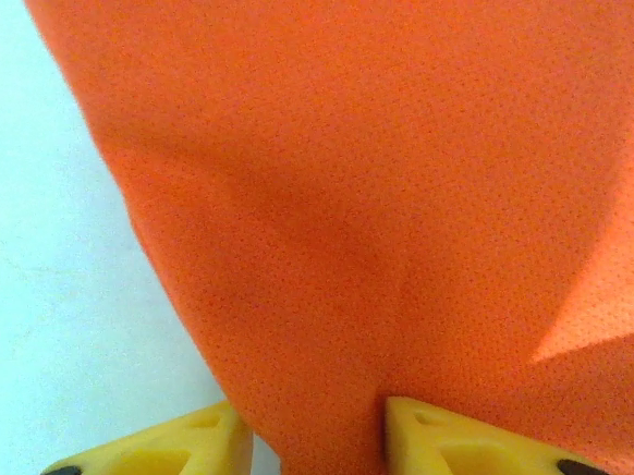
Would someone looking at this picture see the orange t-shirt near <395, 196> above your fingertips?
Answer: Yes.
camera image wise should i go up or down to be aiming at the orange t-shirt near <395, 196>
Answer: Up.
